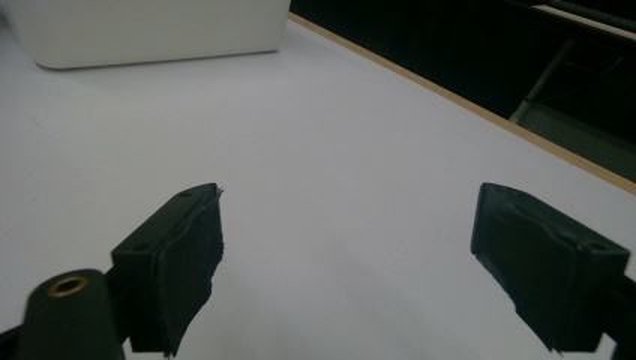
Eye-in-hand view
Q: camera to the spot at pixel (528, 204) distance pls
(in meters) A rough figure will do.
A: 0.08 m
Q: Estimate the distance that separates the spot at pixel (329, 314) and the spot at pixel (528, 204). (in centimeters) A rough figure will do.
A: 12 cm
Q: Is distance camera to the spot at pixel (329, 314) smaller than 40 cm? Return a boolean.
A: True
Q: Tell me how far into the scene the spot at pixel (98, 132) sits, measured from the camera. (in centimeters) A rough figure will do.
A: 23 cm
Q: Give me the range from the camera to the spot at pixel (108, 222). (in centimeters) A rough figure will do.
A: 18 cm
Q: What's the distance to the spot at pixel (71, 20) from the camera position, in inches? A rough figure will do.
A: 10 in
